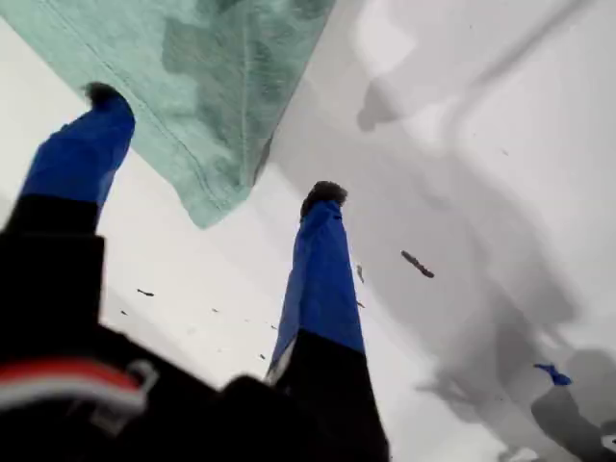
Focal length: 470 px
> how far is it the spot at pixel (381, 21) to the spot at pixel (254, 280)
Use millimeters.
Straight line: 127 mm.
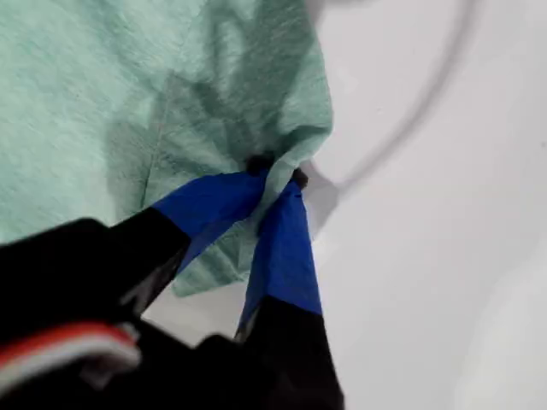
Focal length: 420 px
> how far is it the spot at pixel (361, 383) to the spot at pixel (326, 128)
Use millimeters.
Straight line: 156 mm.
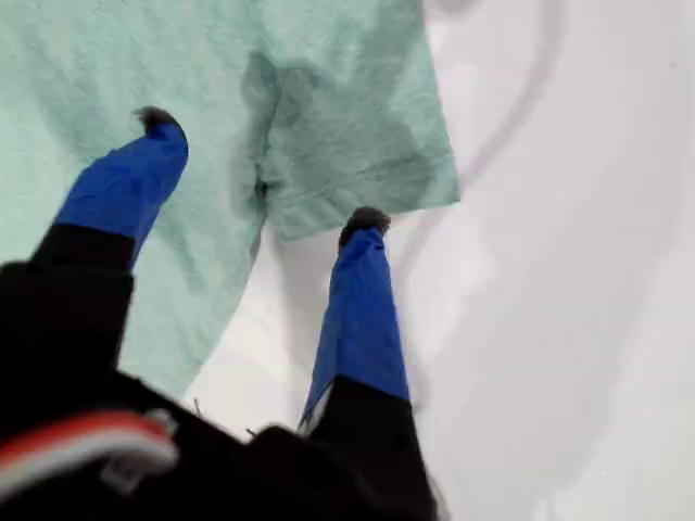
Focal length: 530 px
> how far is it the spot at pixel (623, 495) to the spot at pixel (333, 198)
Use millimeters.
Straight line: 213 mm.
